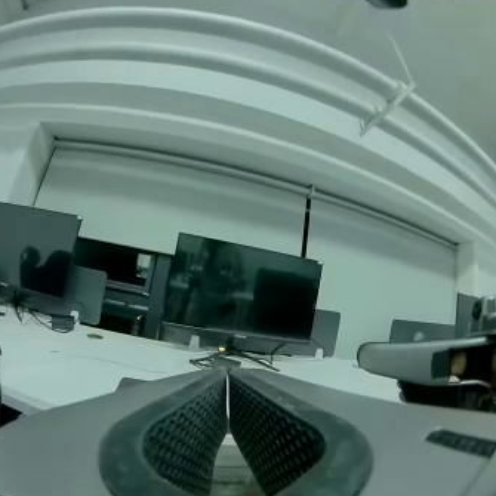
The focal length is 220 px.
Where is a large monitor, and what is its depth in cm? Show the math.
Pixel: (228, 289)
Edge pixels: (233, 337), (251, 248)
Span in the image = √((251 - 233)² + (337 - 248)²) = 91 px
True span ≈ 34.9 cm
Distance = focal length · true span / span in the image = 220 · 34.9 / 91 = 84.4 cm
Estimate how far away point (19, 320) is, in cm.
68.3
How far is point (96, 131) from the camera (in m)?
1.064
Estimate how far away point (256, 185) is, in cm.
132.5
